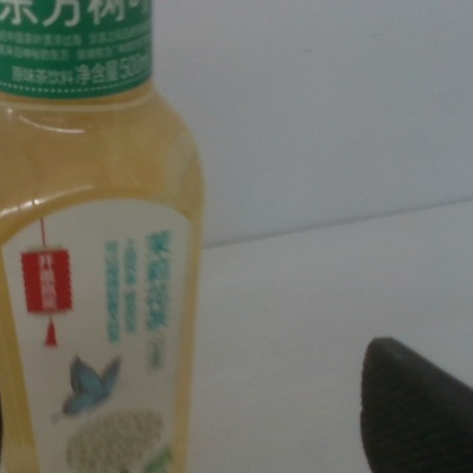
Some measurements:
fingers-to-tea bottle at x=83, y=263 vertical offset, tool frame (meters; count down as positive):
-0.015
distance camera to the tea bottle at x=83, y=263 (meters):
0.141
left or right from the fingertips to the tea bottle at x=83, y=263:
left
